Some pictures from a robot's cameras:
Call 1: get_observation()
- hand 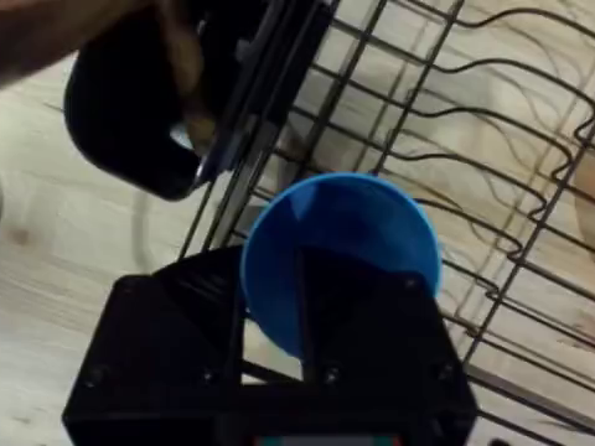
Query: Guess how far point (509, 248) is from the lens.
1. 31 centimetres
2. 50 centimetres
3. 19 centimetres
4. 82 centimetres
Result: 1.
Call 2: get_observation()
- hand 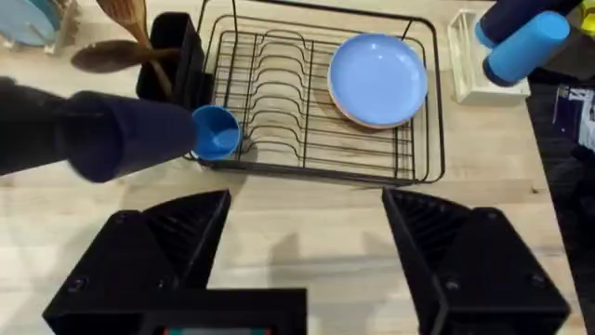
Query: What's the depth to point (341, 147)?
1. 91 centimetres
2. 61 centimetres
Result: 2.
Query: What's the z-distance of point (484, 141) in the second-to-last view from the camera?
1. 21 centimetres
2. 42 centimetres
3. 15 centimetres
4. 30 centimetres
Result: 4.
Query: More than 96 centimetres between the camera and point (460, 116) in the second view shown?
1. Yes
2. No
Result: 2.
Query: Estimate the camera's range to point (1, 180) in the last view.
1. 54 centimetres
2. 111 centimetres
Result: 1.
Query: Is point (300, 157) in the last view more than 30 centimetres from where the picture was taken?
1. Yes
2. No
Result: 1.
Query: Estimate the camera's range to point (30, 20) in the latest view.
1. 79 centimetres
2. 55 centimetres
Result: 2.
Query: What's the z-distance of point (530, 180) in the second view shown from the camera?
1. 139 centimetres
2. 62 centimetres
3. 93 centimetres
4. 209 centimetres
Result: 2.
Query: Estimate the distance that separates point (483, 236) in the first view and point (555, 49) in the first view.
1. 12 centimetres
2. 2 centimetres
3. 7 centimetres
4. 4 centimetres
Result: 1.
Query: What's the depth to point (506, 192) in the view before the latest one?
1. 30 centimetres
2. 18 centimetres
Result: 1.
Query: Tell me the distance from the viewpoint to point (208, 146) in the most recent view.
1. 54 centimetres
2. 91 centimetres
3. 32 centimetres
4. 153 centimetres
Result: 1.
